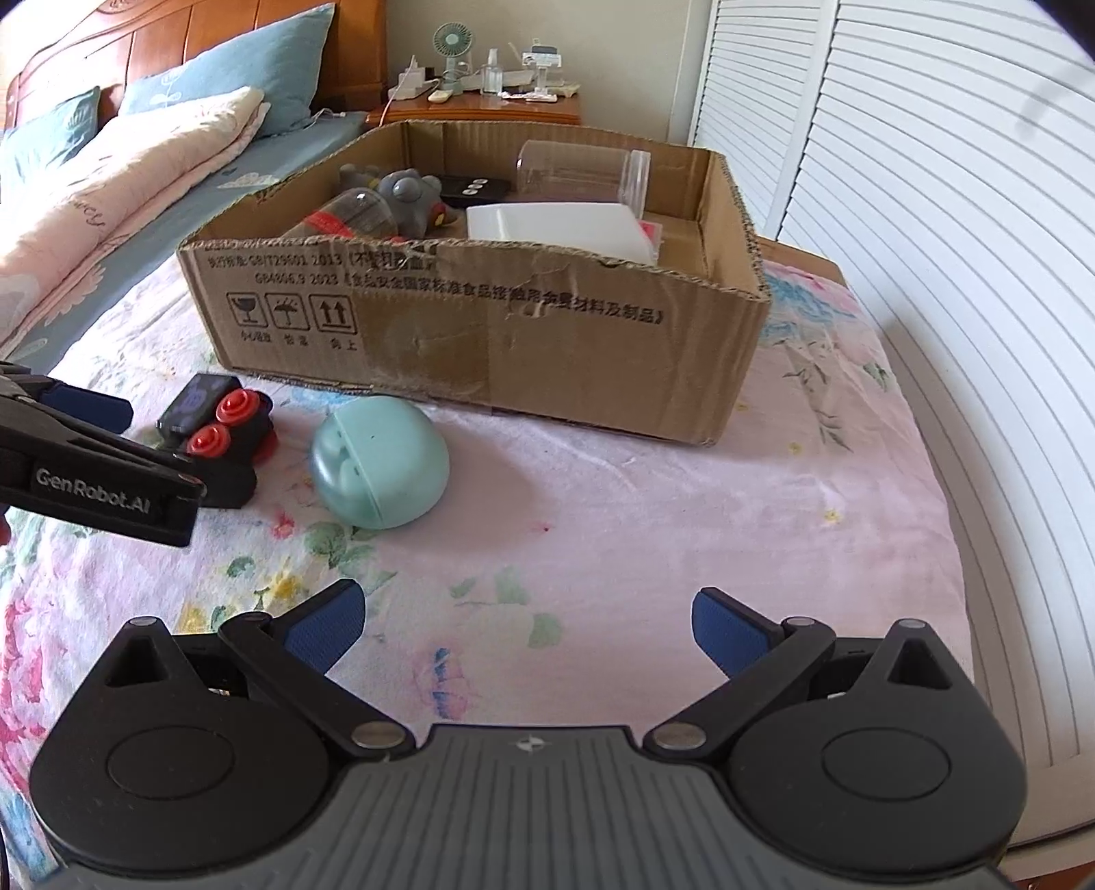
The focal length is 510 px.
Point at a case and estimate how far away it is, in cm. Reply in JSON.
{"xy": [380, 463], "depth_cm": 17.3}
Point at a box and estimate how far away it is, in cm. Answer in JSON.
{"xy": [480, 329], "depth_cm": 18.3}
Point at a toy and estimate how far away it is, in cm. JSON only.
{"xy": [220, 425], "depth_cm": 17.4}
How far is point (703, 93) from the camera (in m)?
1.036
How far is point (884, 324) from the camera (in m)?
0.415
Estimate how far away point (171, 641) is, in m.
0.071
